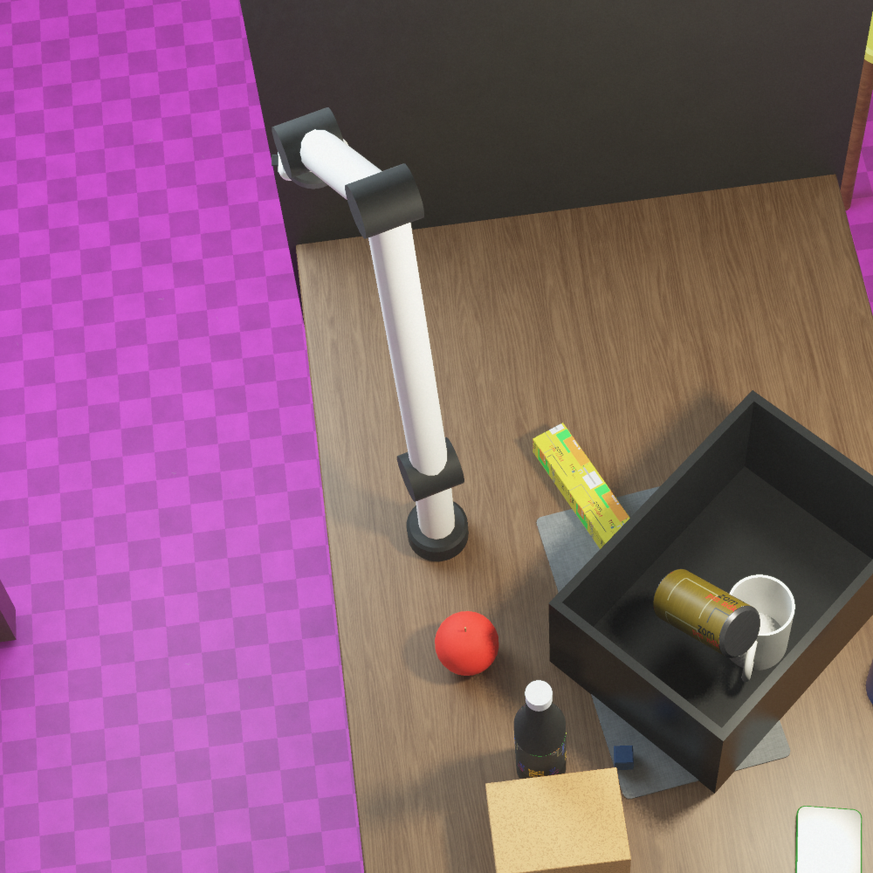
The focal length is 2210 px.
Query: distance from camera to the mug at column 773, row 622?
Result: approximately 2.72 m
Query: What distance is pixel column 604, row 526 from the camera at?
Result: approximately 2.76 m
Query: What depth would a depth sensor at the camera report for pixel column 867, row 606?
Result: approximately 2.67 m
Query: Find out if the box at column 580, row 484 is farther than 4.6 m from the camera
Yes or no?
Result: no
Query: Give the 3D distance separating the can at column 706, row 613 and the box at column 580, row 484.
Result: approximately 0.30 m
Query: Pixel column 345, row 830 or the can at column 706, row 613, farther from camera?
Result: pixel column 345, row 830
